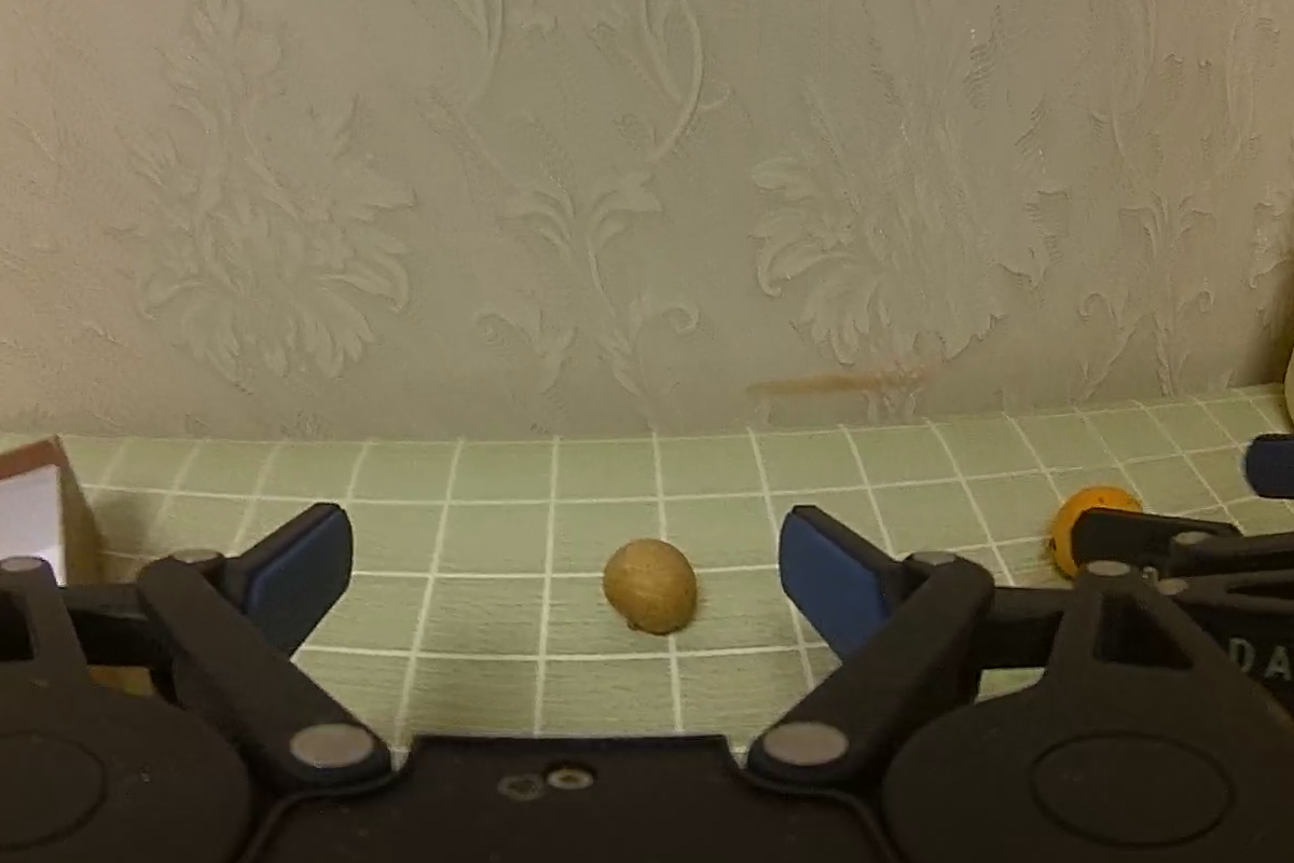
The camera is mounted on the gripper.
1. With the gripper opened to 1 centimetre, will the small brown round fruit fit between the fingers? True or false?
false
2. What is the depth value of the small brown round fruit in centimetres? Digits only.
21.5
